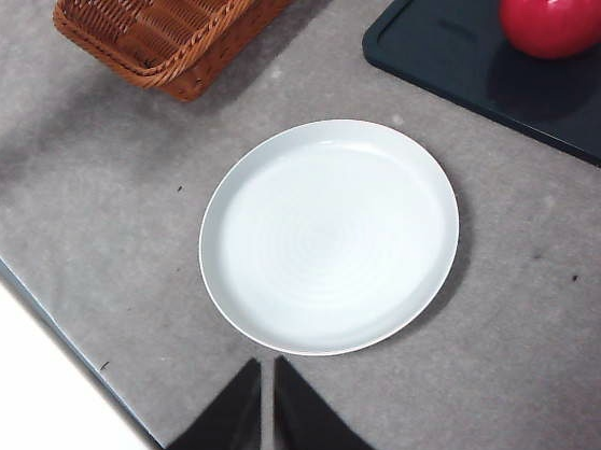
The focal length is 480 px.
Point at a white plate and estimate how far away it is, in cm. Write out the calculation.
Pixel: (329, 237)
Endpoints: (200, 237), (457, 237)
Span in the image = 457 − 200 = 257 px
Physical span ≈ 18.4 cm
Depth = focal length × physical span ÷ span in the image = 480 × 18.4 ÷ 257 = 34.4 cm
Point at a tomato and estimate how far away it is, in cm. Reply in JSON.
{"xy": [549, 29], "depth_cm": 32.2}
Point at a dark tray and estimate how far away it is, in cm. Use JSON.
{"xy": [446, 45], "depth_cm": 39.2}
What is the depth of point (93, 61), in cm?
52.4
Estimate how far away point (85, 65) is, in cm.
52.6
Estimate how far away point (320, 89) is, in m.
0.42
